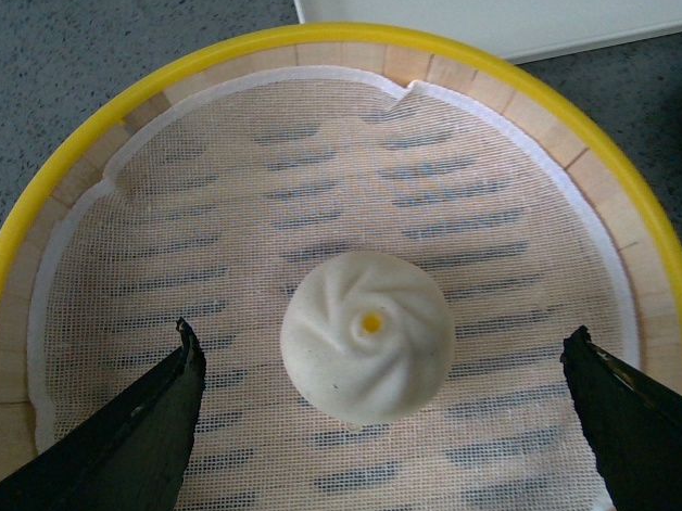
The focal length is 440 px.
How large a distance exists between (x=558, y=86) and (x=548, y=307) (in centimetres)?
12.3

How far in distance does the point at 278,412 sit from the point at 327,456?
22 millimetres

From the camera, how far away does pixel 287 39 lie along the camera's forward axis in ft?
0.513

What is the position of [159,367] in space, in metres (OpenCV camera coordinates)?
(-0.036, 0.022, 0.084)

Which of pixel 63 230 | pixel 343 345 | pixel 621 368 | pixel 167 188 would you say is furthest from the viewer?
pixel 167 188

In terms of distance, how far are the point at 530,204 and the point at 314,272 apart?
9.1cm

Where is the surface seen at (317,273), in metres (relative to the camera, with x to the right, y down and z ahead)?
(-0.007, 0.006, 0.138)

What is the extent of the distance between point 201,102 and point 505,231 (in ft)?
0.415

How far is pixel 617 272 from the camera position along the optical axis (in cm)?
15.0

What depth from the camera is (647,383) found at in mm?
81

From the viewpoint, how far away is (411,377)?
0.121 metres

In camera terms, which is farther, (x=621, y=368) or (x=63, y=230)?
(x=63, y=230)

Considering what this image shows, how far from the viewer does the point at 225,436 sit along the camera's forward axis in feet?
0.471

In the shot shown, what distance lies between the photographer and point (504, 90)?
15.8 cm

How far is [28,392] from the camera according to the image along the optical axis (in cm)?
13.1

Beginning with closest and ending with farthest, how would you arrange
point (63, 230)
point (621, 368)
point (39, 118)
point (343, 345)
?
point (621, 368) → point (343, 345) → point (63, 230) → point (39, 118)

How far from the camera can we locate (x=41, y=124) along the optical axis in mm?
224

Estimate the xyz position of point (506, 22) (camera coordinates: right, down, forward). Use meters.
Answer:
(0.088, -0.124, 0.230)

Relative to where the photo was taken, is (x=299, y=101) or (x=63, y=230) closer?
(x=63, y=230)

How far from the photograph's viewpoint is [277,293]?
161mm

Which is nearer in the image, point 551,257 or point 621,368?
point 621,368

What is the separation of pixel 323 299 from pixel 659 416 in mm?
83

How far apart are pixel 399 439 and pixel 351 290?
57 mm
